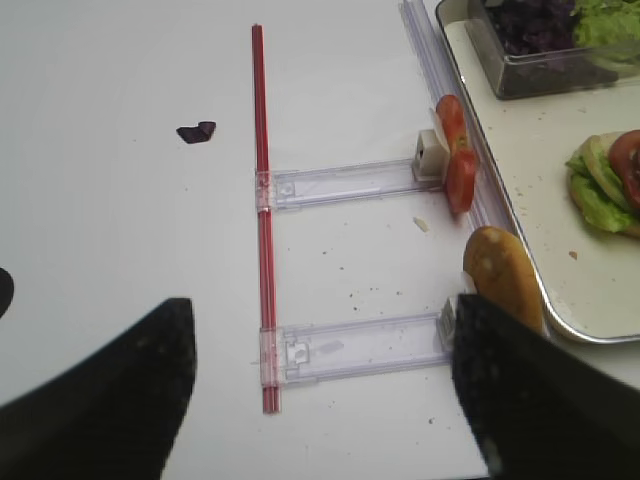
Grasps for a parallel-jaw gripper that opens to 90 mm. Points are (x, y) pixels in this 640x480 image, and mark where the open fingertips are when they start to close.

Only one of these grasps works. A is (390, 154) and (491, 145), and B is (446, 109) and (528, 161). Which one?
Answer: A

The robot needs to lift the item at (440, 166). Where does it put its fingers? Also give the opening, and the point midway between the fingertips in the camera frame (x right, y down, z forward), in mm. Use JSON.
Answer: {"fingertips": [[401, 154], [485, 170]], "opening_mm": 64, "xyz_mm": [94, -42, 378]}

